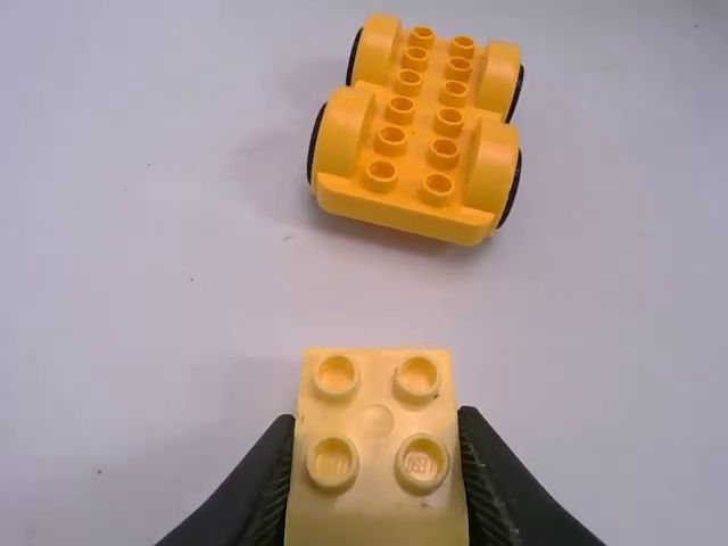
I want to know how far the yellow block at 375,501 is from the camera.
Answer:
8.0 cm
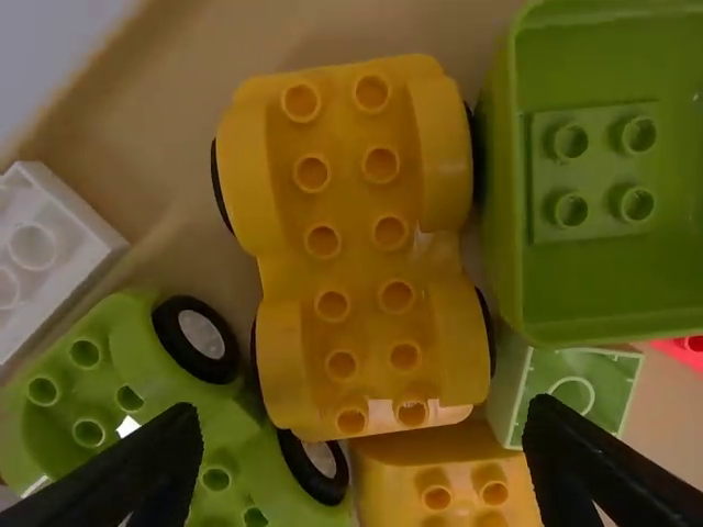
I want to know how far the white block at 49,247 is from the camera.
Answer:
11.7 cm
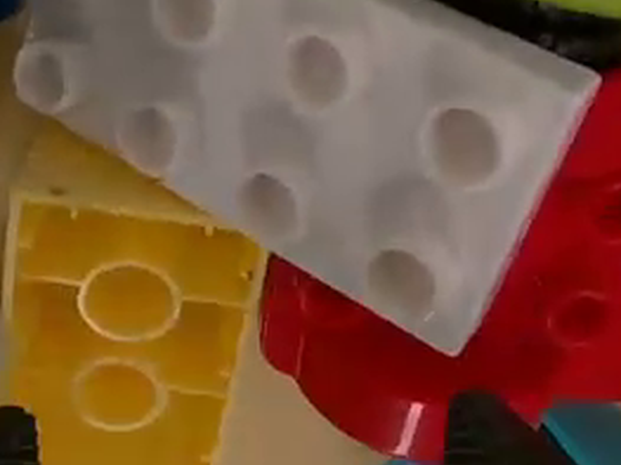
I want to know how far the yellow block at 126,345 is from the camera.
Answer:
12.6 cm
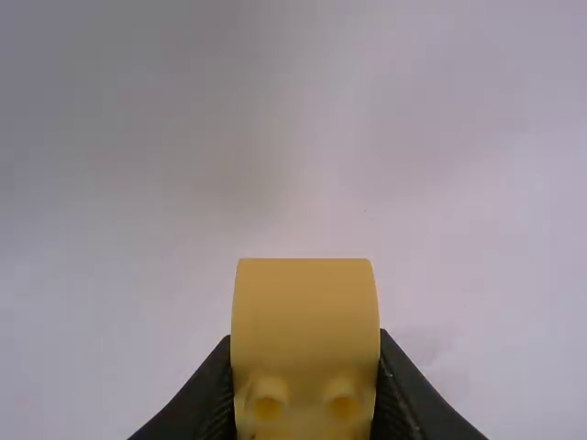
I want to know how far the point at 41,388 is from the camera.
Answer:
17.0 cm
